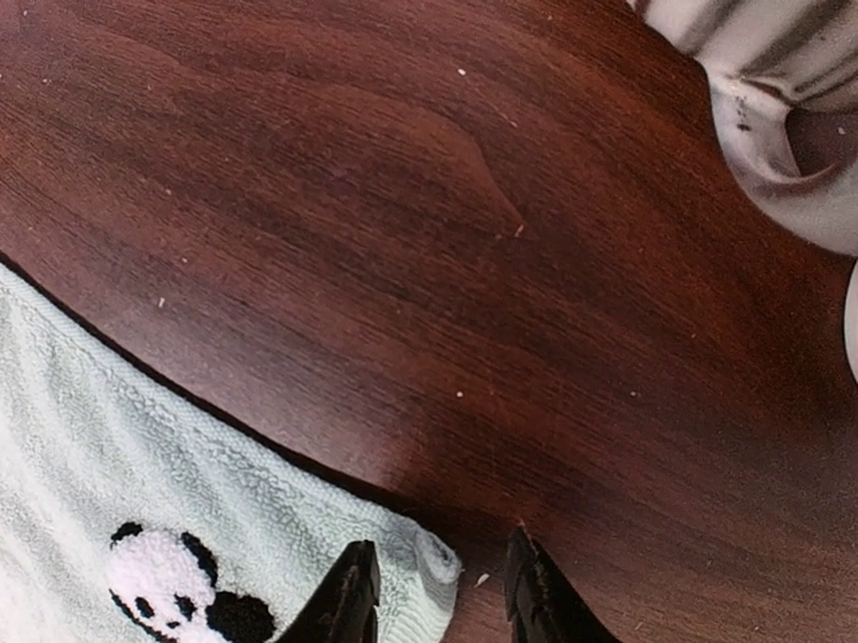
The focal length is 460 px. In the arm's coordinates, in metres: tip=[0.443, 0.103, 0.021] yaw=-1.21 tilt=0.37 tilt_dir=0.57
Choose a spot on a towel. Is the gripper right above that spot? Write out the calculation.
Towel: at (153, 525)
Going straight down, the gripper lands at: (445, 548)
Offset right in the picture: about -0.086 m
Offset up in the picture: about -0.005 m (measured in the arm's xy plane; from this camera angle, the point appears above the landing spot)
Picture right, in the arm's axes = (cos(yaw), sin(yaw)) = (cos(-1.21), sin(-1.21)) = (0.353, -0.936)
Picture up, in the arm's axes = (-sin(yaw), cos(yaw)) = (0.936, 0.353)
Move = offset right * picture right + offset up * picture up = -0.086 * (0.353, -0.936) + (-0.005) * (0.936, 0.353) = (-0.035, 0.079) m
Target = tip + move = (0.443, 0.103) + (-0.035, 0.079) = (0.408, 0.182) m
Length of the move = sqrt((-0.035)^2 + 0.079^2) = 0.086 m
Lined up (within 0.02 m)? 0.086 >= 0.02, so no
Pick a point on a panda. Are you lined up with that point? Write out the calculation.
Panda: at (162, 572)
Going straight down, the gripper lands at: (445, 548)
Offset right in the picture: about -0.083 m
Offset up in the picture: about -0.018 m
Picture right, in the arm's axes = (cos(yaw), sin(yaw)) = (cos(-1.21), sin(-1.21)) = (0.353, -0.936)
Picture up, in the arm's axes = (-sin(yaw), cos(yaw)) = (0.936, 0.353)
Move = offset right * picture right + offset up * picture up = -0.083 * (0.353, -0.936) + (-0.018) * (0.936, 0.353) = (-0.046, 0.071) m
Target = tip + move = (0.443, 0.103) + (-0.046, 0.071) = (0.397, 0.174) m
Length of the move = sqrt((-0.046)^2 + 0.071^2) = 0.085 m
Lined up (within 0.02 m)? 0.085 >= 0.02, so no
